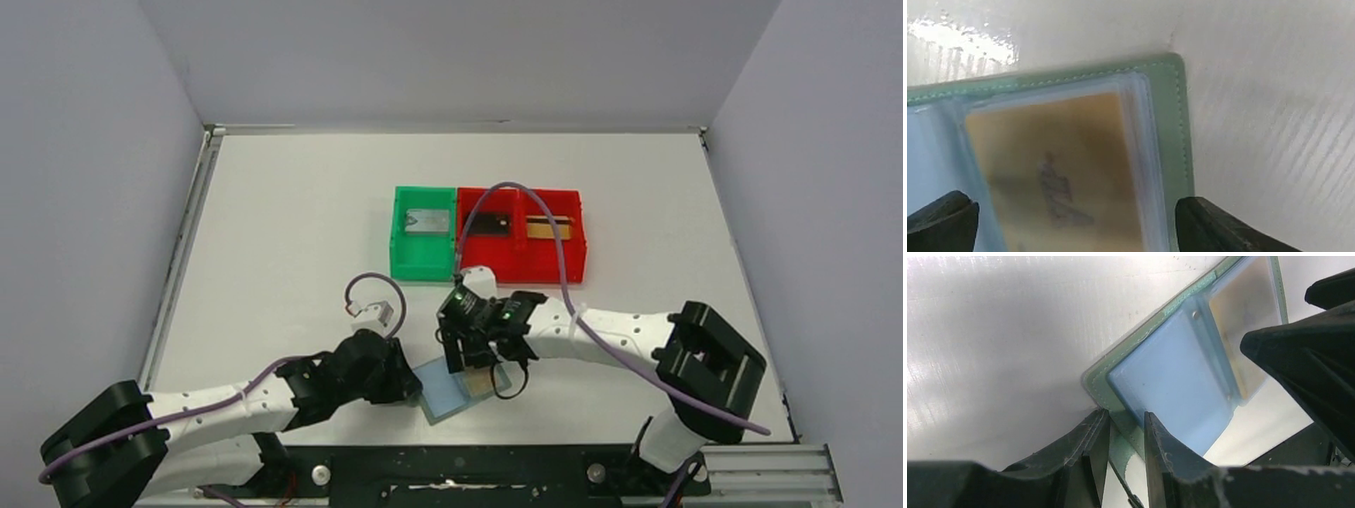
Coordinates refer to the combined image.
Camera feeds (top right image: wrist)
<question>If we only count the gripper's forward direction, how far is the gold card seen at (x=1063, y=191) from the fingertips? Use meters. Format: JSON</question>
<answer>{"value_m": 0.017}</answer>
